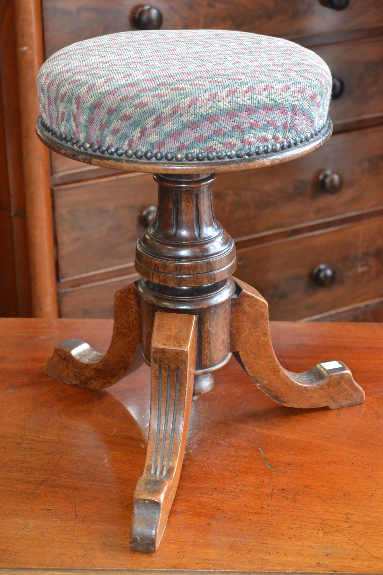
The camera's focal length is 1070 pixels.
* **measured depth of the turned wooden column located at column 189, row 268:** 1.25 meters.
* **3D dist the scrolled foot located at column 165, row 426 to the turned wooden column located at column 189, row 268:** 0.19 meters.
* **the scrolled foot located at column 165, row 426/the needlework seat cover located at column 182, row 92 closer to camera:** The needlework seat cover.
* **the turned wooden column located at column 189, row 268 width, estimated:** 0.11 meters.
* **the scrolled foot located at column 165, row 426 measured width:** 0.04 meters.
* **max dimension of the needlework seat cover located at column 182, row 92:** 0.30 meters.
